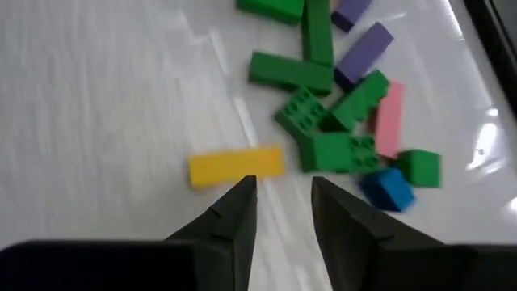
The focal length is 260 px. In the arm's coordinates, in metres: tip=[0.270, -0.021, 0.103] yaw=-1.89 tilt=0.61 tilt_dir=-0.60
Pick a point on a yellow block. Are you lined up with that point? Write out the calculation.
Yellow block: at (235, 168)
Going straight down, the gripper lands at: (245, 197)
Offset right in the picture ≈ -0.011 m
Offset up in the picture ≈ 0.021 m
Picture right, in the arm's axes = (cos(yaw), sin(yaw)) = (cos(-1.89), sin(-1.89)) = (-0.314, -0.949)
Picture up, in the arm's axes = (-sin(yaw), cos(yaw)) = (0.949, -0.314)
Move = offset right × picture right + offset up × picture up = -0.011 × (-0.314, -0.949) + 0.021 × (0.949, -0.314) = (0.023, 0.004) m
Target = tip + move = (0.270, -0.021) + (0.023, 0.004) = (0.293, -0.017) m
Distance to move = √(0.023² + 0.004²) = 0.023 m
Lined up (within 0.02 m)? 0.023 ≥ 0.02, so no
